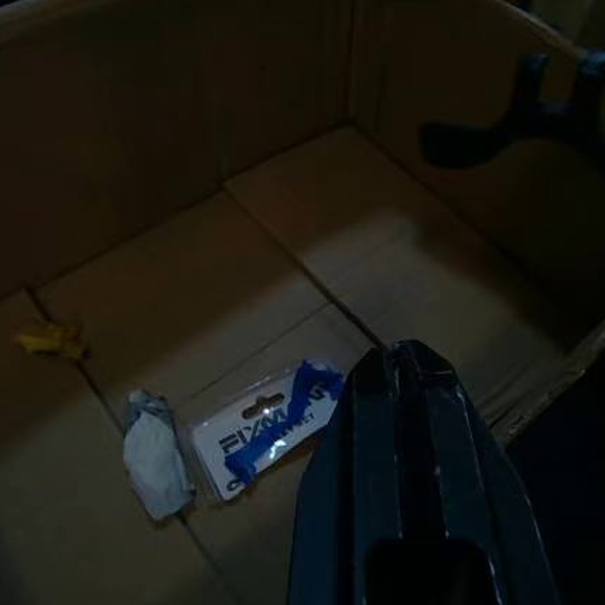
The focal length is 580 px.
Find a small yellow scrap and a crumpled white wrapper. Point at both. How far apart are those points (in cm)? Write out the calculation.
Small yellow scrap: at (50, 338), depth ≈ 35.1 cm
Crumpled white wrapper: at (154, 453), depth ≈ 32.6 cm
Offset across the image ≈ 9.6 cm
Depth offset = 35.1 − 32.6 = 2.5 cm
Straight-line distance = √(offset across the image² + depth offset²) = √(9.6² + 2.5²) = 9.9 cm
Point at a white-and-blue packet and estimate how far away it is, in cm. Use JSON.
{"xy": [267, 426], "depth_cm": 34.8}
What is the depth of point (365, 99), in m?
0.463
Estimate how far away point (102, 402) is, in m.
0.347
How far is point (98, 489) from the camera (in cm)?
32.0
